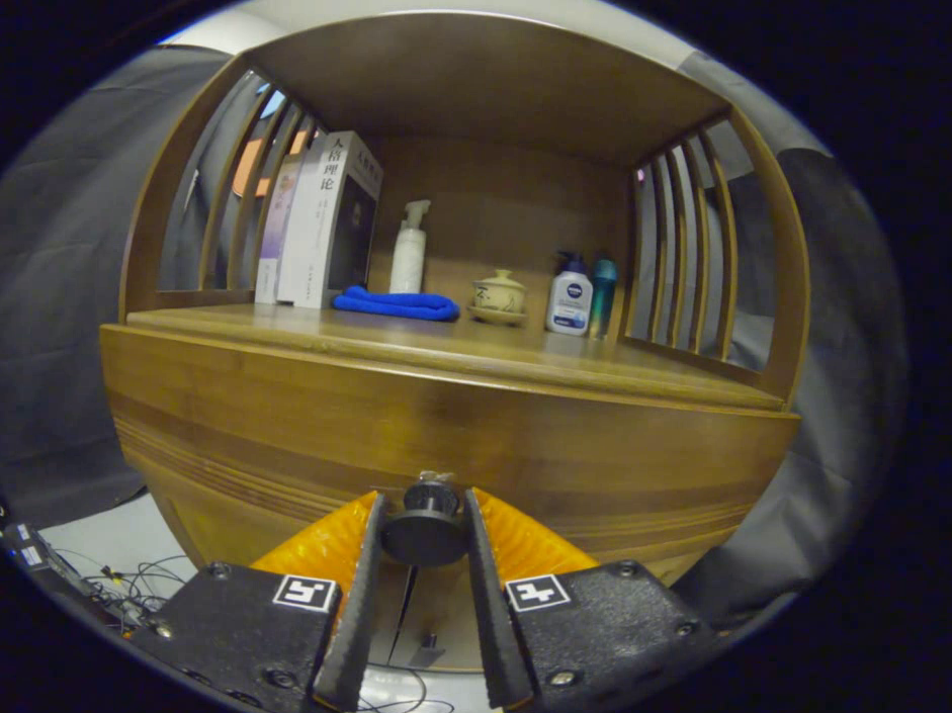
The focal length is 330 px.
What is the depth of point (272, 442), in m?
0.154
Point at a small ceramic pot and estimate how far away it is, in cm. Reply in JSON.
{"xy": [499, 292], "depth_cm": 40.7}
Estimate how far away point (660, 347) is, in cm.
34.4
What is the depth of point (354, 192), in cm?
36.3
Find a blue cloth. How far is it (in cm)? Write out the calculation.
Pixel: (432, 307)
Edges: (337, 297), (458, 310)
Span in the image = √((458 - 337)² + (310 - 297)²) = 122 px
Real span ≈ 14.1 cm
Depth = focal length · real span / span in the image = 330 · 14.1 / 122 = 38.1 cm
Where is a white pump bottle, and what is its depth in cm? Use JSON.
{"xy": [409, 247], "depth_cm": 43.4}
